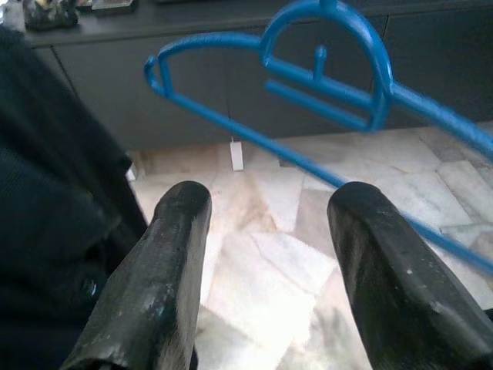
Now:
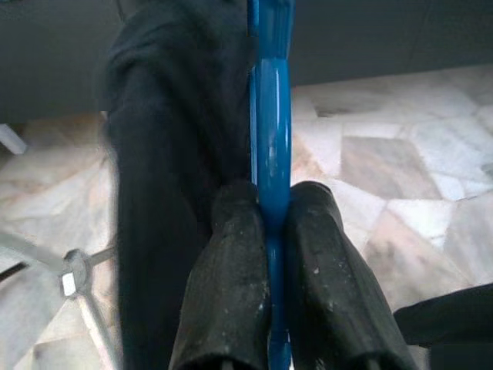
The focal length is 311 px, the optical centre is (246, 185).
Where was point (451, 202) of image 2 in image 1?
hidden
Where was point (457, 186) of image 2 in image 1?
hidden
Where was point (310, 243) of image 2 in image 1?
on the gripper
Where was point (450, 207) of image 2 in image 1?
hidden
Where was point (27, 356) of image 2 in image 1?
out of view
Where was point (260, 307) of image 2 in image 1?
on the gripper
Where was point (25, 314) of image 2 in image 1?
out of view
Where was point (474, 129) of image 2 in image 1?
[435, 186]
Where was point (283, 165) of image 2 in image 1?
moved
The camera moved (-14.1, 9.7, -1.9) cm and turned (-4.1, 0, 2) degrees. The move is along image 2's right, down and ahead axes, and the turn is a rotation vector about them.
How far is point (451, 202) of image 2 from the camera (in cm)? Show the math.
Match in image 1: hidden, so can't triangulate
Depth by eye ≈ 86.9 cm
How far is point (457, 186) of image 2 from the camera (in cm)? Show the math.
Match in image 1: hidden, so can't triangulate
Depth by eye ≈ 89.6 cm
